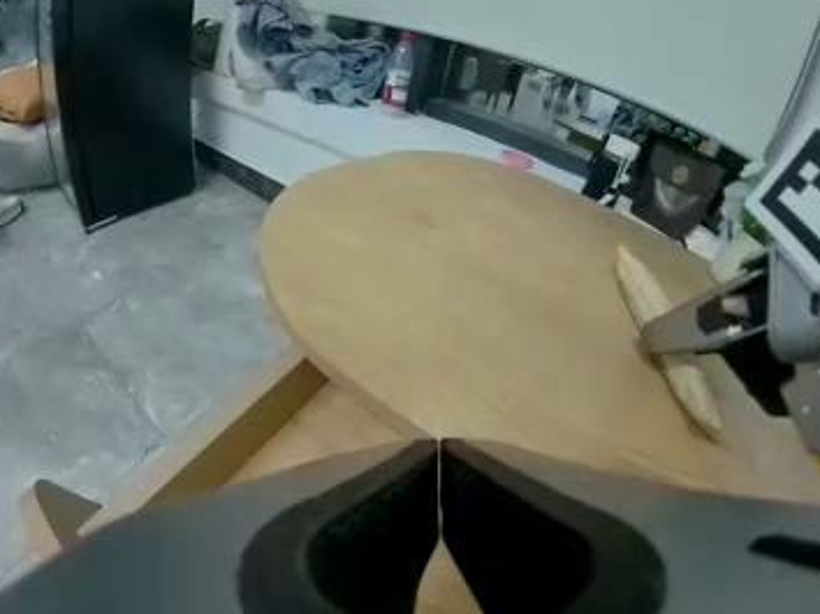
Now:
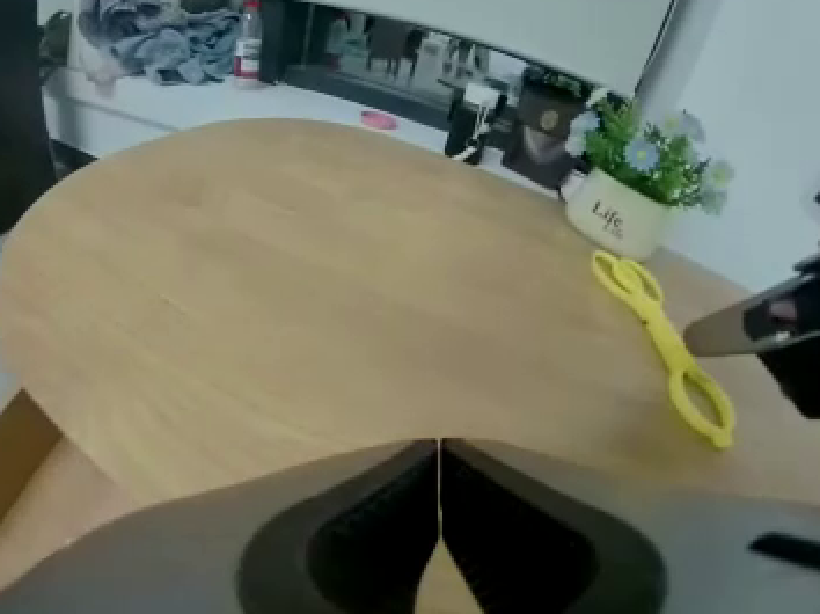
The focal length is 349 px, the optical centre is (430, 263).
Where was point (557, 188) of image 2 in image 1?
[682, 241]
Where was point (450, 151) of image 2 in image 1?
[591, 196]
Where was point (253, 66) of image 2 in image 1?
[402, 96]
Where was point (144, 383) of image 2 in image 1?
[468, 381]
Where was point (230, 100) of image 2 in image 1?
[381, 126]
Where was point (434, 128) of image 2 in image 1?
[567, 172]
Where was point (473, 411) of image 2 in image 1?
[694, 421]
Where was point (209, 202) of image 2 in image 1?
[446, 227]
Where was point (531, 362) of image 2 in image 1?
[719, 390]
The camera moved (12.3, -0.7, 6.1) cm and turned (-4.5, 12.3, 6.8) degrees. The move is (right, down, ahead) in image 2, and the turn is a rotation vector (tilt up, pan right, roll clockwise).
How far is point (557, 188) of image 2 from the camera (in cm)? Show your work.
In image 1: (682, 241)
Lens distortion: too large to triangulate
Depth by eye ≈ 75.1 cm
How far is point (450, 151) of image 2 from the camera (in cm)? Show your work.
In image 1: (591, 196)
Lens distortion: too large to triangulate
Depth by eye ≈ 70.6 cm
